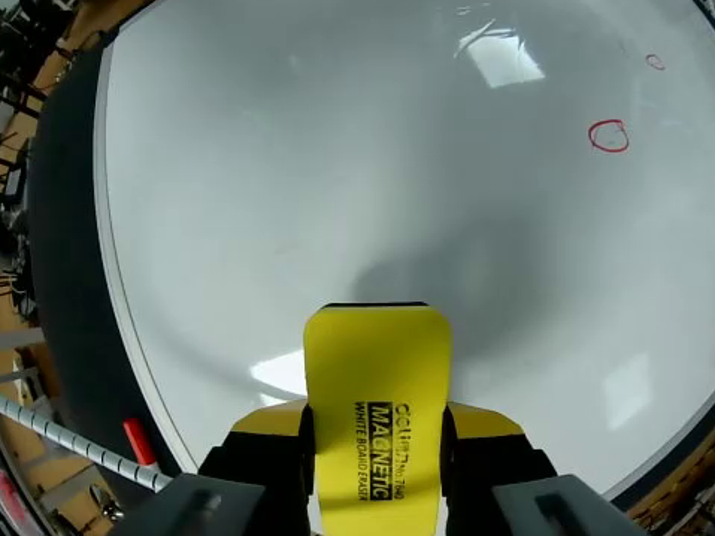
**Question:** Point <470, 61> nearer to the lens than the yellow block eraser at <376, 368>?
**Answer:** No

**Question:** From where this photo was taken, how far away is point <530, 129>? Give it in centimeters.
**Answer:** Approx. 15.3 centimeters

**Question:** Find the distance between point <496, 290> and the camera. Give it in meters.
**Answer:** Approx. 0.152 meters

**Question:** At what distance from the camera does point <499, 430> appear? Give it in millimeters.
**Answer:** Approx. 75 millimeters

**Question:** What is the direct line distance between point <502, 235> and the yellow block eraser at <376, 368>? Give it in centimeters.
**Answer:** Approx. 10.5 centimeters

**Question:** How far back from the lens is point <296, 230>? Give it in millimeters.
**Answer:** Approx. 163 millimeters

